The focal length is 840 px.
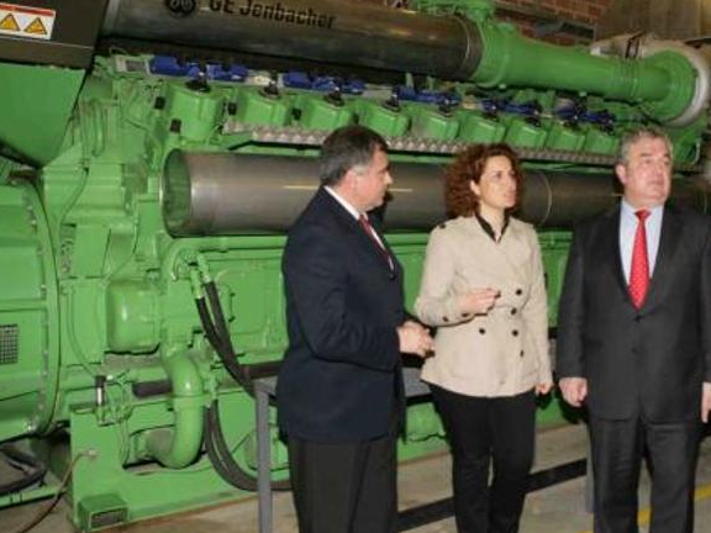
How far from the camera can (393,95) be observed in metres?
4.26

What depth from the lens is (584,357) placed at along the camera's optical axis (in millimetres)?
3149

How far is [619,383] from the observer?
3000mm

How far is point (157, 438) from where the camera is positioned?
3957mm

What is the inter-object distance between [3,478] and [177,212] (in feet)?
6.48

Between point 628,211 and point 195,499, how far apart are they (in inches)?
97.5

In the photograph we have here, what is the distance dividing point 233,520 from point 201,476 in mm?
272

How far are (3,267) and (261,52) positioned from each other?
1.45 metres

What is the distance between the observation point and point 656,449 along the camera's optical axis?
300 centimetres

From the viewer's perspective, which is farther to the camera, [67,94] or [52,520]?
[52,520]

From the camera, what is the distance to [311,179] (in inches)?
149

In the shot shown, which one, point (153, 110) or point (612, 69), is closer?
point (153, 110)

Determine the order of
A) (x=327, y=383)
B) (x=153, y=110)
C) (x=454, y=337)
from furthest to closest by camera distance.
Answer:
(x=153, y=110) → (x=454, y=337) → (x=327, y=383)

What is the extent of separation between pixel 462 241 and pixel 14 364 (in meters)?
1.96

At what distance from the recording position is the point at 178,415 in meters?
3.71

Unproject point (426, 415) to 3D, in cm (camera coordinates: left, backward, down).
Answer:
(-38, -455, 80)

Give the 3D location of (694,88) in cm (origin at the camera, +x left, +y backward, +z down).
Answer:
(-219, -531, -116)

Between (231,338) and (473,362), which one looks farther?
(231,338)

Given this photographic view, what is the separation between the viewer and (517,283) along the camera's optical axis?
3.08 meters

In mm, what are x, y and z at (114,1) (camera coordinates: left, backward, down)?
(967, -3469, -1066)

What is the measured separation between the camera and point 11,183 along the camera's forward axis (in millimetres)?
4044

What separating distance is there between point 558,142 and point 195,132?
215 centimetres

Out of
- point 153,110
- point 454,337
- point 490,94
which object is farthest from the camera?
point 490,94
